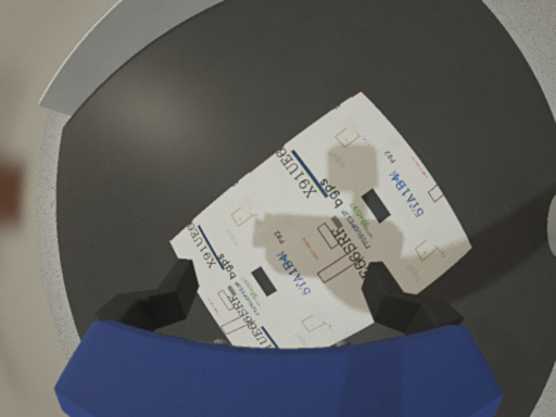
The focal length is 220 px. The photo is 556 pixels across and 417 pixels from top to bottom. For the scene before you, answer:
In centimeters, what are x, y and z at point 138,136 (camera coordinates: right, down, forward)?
(-22.9, -11.8, 29.9)

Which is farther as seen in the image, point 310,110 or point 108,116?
point 108,116

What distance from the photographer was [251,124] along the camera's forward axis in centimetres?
24.2

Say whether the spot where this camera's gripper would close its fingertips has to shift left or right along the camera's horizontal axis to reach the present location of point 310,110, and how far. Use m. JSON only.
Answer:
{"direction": "right", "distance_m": 0.034}

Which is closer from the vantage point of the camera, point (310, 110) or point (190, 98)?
point (310, 110)

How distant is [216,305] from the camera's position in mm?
245

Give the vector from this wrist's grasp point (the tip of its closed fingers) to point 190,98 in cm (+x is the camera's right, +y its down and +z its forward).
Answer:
(-12.6, -19.2, 16.3)

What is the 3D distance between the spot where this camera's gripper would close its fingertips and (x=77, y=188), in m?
0.540

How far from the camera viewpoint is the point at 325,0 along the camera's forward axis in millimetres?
222

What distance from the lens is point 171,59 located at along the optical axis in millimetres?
293

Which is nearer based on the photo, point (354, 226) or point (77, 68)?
point (354, 226)

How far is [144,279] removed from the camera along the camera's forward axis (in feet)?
0.926

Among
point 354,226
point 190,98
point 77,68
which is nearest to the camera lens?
point 354,226

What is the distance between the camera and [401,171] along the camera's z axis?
195 mm

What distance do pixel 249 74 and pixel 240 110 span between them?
0.178 ft

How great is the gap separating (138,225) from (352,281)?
0.989 feet

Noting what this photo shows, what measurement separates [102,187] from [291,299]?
1.267ft

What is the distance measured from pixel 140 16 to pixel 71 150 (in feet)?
1.253

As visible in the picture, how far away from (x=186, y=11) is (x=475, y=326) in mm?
727

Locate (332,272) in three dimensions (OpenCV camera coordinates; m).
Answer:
(0.055, 0.064, 0.211)

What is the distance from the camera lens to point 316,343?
0.211 m

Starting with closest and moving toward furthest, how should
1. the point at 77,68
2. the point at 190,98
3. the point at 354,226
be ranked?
the point at 354,226 < the point at 190,98 < the point at 77,68

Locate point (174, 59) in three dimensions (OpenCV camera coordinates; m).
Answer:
(-0.178, -0.257, 0.290)

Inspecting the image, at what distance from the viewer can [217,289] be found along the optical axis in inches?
9.66

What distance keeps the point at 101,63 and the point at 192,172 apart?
0.491m

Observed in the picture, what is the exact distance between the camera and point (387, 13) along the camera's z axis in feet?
0.645
